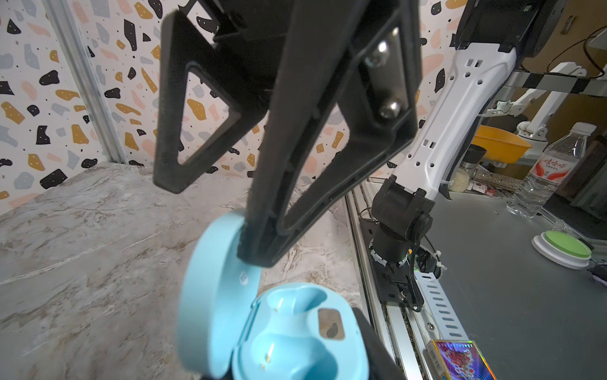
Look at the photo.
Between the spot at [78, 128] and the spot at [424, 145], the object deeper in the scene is the spot at [78, 128].
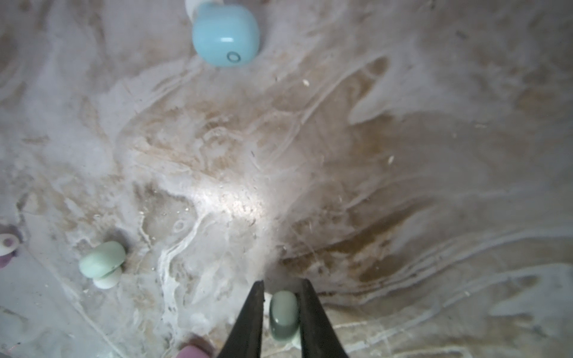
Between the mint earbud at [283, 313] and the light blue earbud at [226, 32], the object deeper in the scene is the mint earbud.
